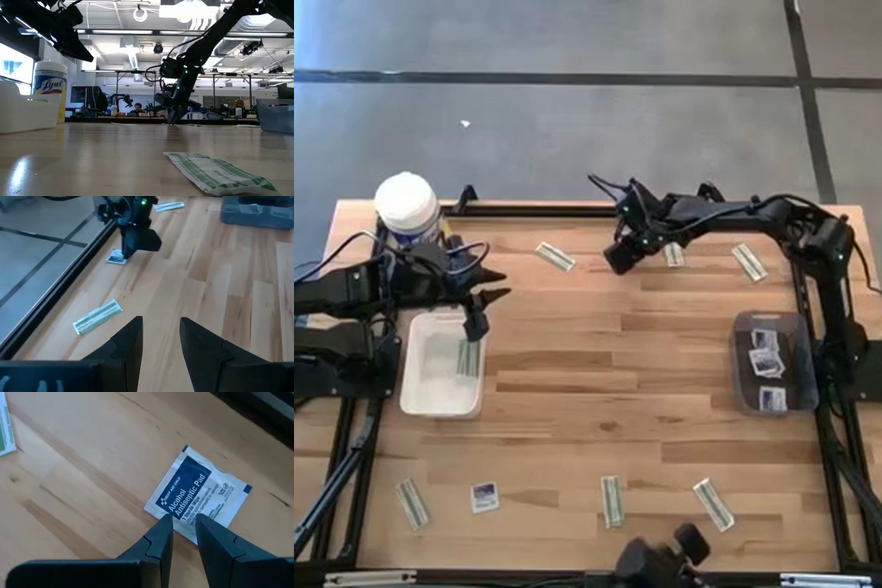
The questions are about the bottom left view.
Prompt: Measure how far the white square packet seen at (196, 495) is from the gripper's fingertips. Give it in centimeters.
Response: ~1.6 centimeters.

